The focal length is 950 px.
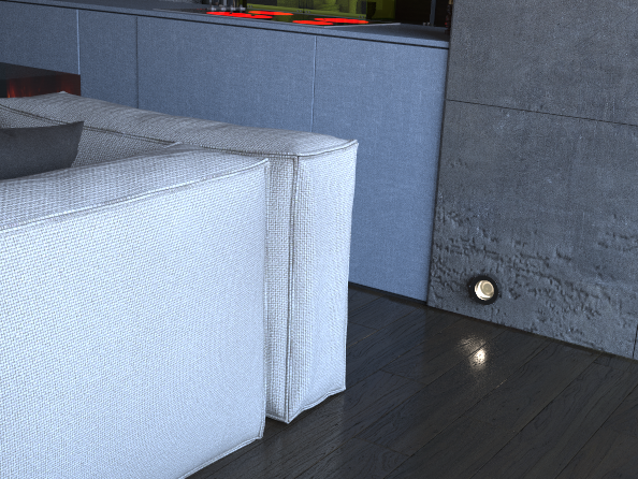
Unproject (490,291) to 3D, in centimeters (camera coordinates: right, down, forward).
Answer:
(53, 16, 291)

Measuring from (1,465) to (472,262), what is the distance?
1.77m

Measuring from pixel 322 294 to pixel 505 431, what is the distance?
55cm

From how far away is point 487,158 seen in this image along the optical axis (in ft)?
9.35

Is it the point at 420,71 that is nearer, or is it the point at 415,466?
the point at 415,466

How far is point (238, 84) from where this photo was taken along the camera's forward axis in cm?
333

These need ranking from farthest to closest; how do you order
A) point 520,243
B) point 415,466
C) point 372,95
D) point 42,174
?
point 372,95 → point 520,243 → point 415,466 → point 42,174

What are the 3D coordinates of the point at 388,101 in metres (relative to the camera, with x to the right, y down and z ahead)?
(0.22, -0.43, 3.01)

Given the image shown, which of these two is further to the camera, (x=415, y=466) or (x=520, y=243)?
(x=520, y=243)

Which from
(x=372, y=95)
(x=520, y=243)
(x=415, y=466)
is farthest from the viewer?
(x=372, y=95)

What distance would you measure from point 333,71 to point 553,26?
2.49 feet

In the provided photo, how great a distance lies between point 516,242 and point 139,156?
1.35 m

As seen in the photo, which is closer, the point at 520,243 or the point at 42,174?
the point at 42,174

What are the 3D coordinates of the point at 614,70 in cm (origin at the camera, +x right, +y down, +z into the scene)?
(81, -46, 258)

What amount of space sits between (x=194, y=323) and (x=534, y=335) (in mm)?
1375

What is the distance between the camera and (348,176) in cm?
224

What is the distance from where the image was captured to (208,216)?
1.87 m

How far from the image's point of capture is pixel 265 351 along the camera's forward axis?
2142mm

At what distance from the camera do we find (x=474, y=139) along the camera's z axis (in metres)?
2.86

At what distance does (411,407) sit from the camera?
2370 mm

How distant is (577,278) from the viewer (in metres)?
2.76

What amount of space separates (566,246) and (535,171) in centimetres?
24

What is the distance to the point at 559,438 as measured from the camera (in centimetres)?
224
